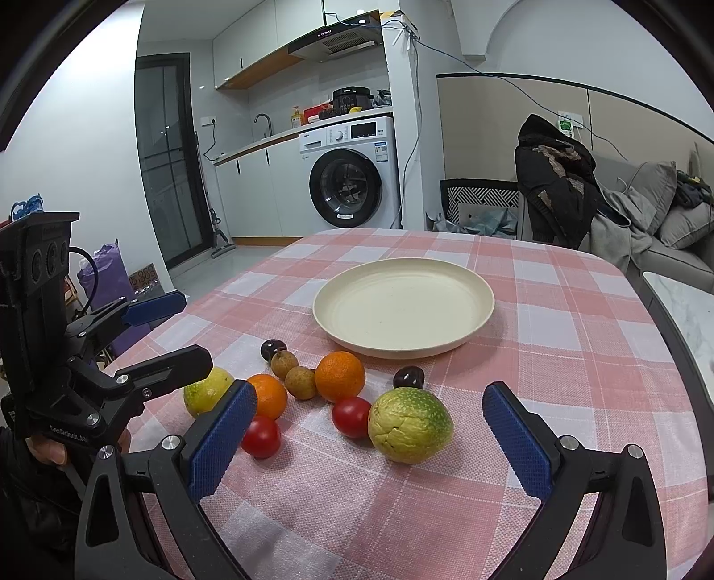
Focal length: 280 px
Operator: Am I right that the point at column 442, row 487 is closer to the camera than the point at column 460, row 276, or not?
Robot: yes
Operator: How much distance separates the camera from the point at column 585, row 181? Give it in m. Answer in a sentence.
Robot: That's 0.80 meters.
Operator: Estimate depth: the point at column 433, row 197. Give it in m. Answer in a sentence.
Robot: The depth is 1.53 meters.
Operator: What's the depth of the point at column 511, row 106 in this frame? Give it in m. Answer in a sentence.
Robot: I'd say 1.34 meters.
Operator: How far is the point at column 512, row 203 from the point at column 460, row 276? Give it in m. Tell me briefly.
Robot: Approximately 1.62 meters.
